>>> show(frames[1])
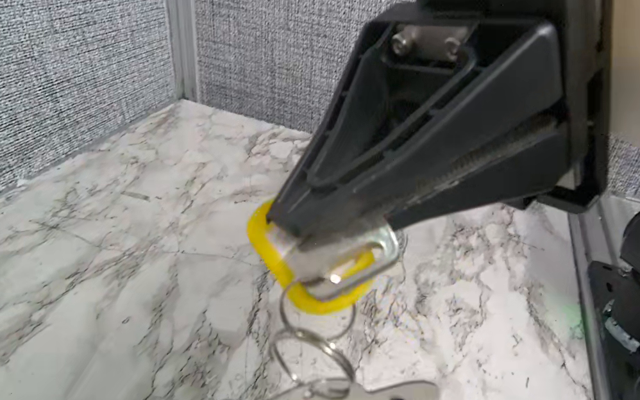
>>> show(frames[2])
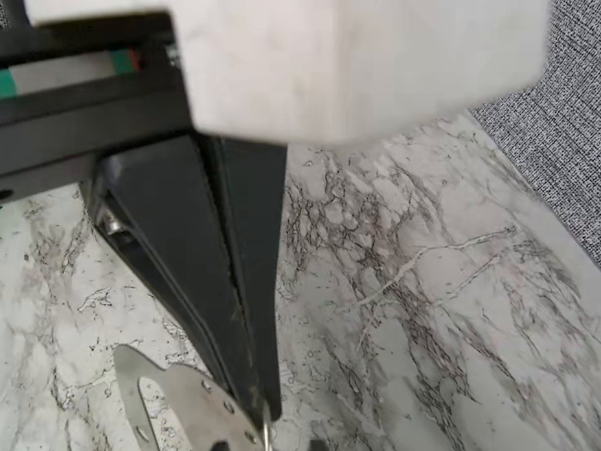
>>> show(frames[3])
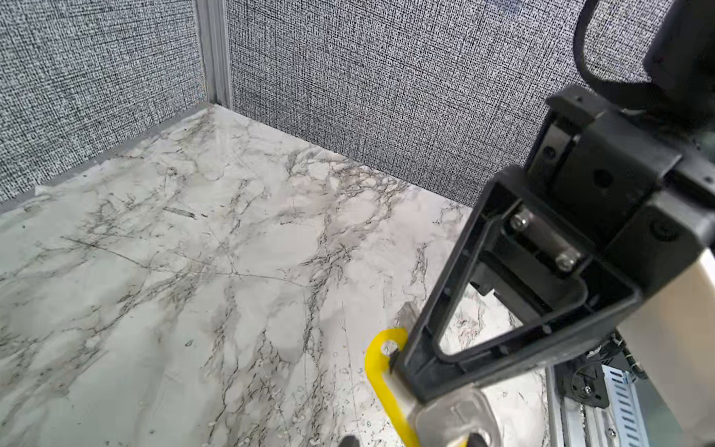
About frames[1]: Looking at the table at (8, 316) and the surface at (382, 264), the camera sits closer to the surface at (382, 264).
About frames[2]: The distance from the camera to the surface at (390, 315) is 451 millimetres.
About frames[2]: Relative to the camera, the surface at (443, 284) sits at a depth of 498 millimetres.
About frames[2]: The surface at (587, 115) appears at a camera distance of 632 millimetres.
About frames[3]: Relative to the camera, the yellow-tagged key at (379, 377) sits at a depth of 108 millimetres.
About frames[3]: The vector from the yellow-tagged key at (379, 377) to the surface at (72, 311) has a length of 422 millimetres.
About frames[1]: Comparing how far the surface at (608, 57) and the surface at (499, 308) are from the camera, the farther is the surface at (499, 308).
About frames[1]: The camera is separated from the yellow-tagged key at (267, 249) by 117 millimetres.
